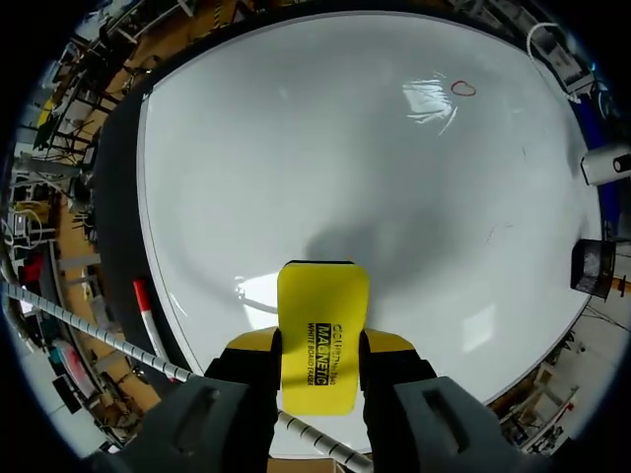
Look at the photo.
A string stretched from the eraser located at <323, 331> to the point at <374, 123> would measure 0.159 meters.
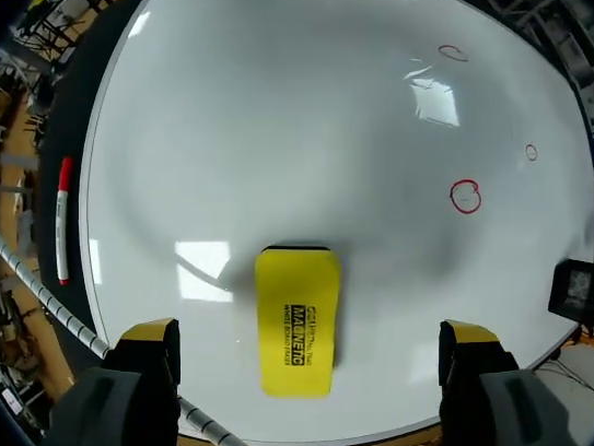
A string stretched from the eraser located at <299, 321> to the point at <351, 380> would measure 0.090 meters.
